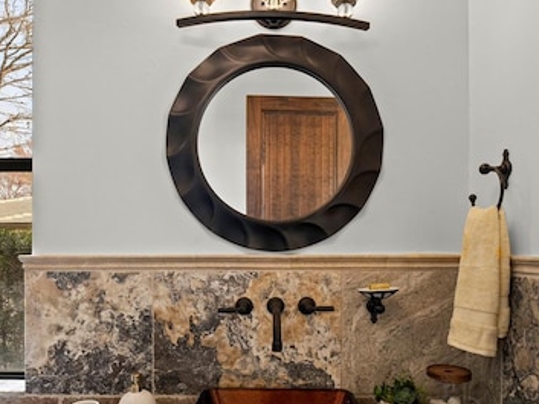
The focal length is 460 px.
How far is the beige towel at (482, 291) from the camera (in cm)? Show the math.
Edges: (495, 206), (474, 354)
Real size ≈ 39.6 cm
Size in the image = √((495 − 474)² + (354 − 206)²) = 149 px
Depth = focal length × real size / size in the image = 460 × 39.6 / 149 = 122.3 cm
